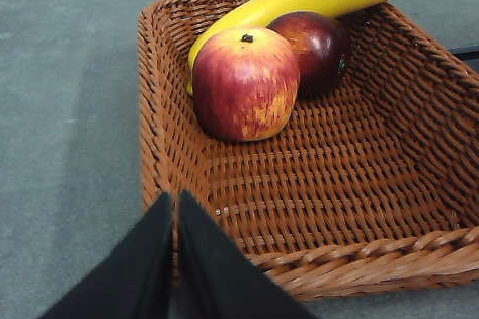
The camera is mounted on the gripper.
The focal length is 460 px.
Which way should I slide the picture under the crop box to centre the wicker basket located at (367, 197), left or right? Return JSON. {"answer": "left"}
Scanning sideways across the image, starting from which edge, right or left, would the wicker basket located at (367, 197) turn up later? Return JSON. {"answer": "left"}
